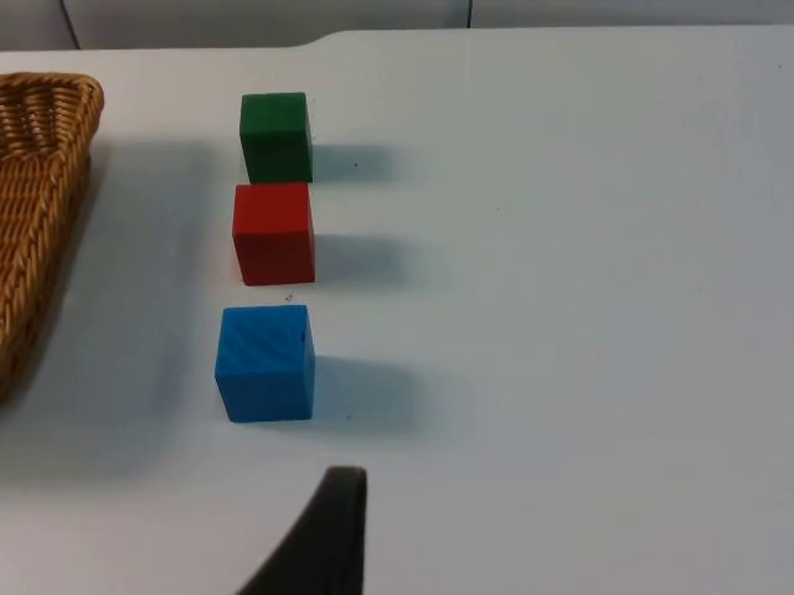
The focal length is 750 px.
I'd like to know the distance between the red cube @ (271, 229) and the blue cube @ (266, 350). (in cm) Tell me briefly.
Answer: That's roughly 10 cm.
Exceeds 9 cm in width: the red cube @ (271, 229)? Reply YES or NO.
Answer: NO.
What's the depth to the blue cube @ (266, 350)? (in cm) Tell me briefly.
Answer: Somewhere near 42 cm.
Camera-to-red cube @ (271, 229) range? (in cm) Tell me briefly.
Answer: 49 cm, roughly.
